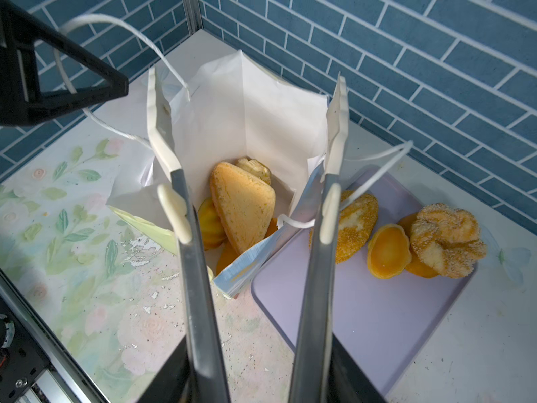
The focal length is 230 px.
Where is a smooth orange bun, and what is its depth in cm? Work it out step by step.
Location: (387, 251)
Edges: (389, 224), (389, 278)
Span in the image = 278 - 224 = 54 px
Physical span: about 8.9 cm
Distance from the camera = focal length * physical span / span in the image = 230 * 8.9 / 54 = 37.9 cm
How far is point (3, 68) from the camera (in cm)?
12.3
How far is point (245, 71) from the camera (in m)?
0.246
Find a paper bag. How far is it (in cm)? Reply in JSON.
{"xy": [258, 115], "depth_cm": 28.7}
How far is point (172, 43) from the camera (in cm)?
69.2
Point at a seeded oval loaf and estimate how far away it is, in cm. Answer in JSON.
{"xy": [352, 227], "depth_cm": 39.9}
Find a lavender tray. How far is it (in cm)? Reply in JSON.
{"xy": [362, 314], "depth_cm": 40.7}
